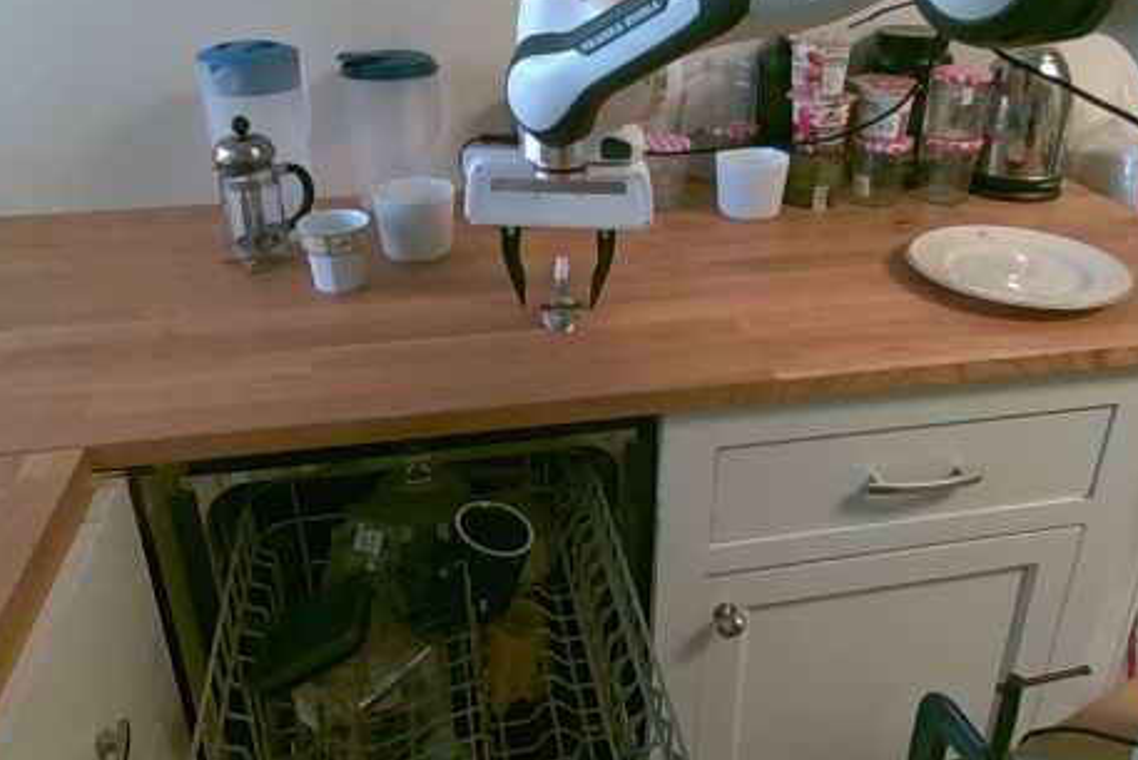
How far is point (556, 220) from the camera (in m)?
1.054
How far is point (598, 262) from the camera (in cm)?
108.0
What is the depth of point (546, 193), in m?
1.042
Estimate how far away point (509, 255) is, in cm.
108.4
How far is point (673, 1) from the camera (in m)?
0.757
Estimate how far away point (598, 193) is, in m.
1.037
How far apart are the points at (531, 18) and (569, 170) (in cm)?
15.6
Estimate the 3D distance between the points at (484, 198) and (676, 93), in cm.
23.8
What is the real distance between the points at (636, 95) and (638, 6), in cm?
12.5
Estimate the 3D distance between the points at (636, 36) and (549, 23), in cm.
18.1
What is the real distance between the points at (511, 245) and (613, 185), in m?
0.131
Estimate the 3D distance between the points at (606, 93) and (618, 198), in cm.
22.8
